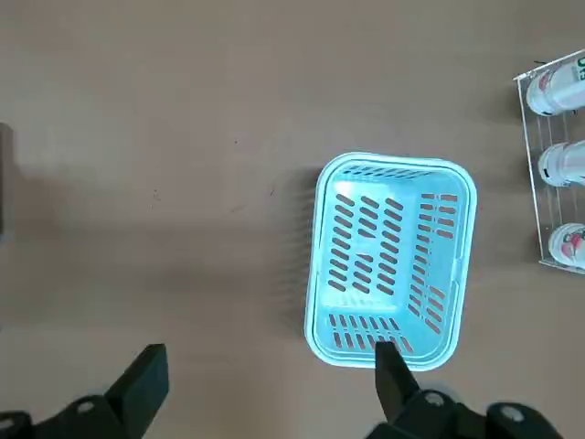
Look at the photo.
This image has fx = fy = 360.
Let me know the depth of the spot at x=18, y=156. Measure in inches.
about 22.6 in

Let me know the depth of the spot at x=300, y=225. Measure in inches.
about 23.2 in

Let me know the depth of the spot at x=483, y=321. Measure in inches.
about 23.9 in

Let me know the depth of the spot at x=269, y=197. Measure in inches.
about 23.0 in

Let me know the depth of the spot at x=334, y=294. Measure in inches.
about 23.4 in

